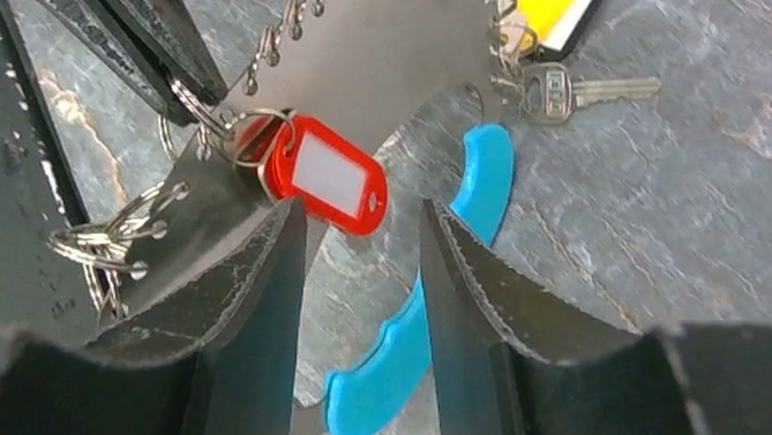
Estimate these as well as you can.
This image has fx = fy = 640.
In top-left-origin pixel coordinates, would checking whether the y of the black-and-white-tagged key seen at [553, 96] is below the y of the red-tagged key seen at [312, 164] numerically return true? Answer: yes
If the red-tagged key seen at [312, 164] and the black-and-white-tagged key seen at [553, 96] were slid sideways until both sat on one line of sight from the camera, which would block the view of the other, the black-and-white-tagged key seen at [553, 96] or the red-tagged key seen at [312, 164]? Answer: the red-tagged key
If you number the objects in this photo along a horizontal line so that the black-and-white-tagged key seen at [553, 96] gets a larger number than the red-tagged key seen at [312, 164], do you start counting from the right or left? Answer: left
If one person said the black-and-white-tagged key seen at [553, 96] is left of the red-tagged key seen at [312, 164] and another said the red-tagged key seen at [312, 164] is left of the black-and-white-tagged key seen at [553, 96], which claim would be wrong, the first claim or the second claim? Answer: the first claim
